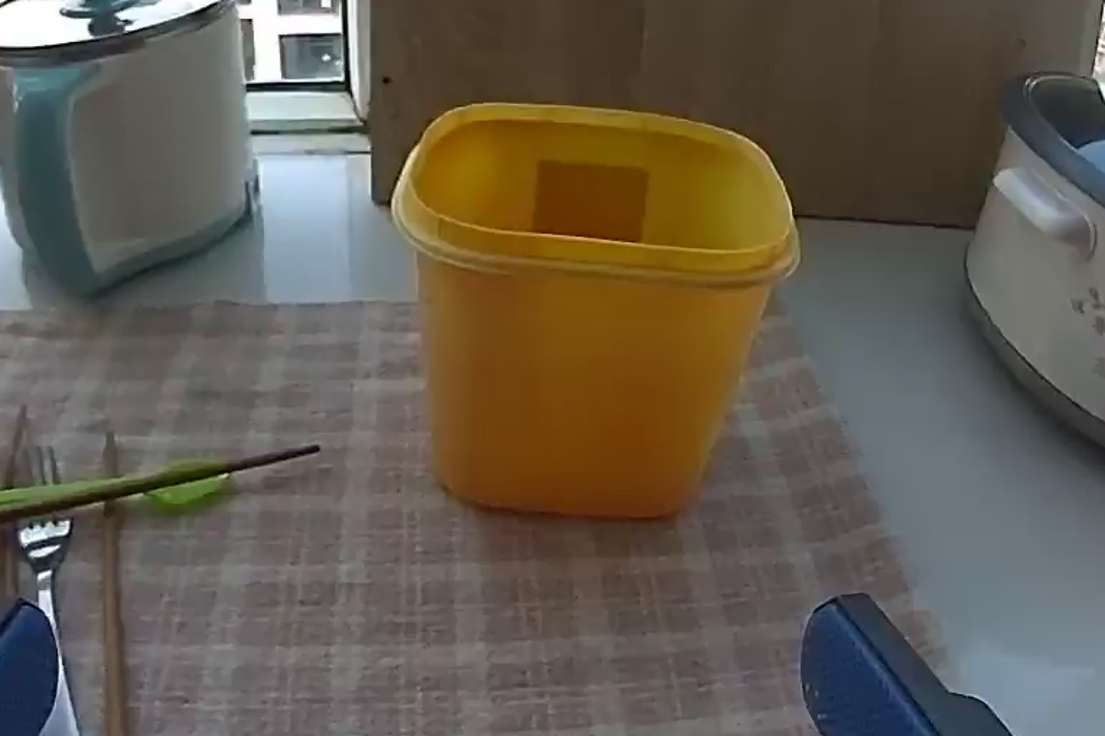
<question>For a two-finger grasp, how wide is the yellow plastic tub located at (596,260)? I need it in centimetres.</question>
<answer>12.0 cm.</answer>
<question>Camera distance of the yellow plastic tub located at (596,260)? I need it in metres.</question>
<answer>0.277 m.</answer>
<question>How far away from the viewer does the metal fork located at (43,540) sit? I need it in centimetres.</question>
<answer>35.1 cm.</answer>
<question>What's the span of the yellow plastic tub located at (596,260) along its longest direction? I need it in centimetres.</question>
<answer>17.1 cm.</answer>
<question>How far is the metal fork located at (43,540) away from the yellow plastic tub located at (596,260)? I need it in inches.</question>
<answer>10.1 in.</answer>
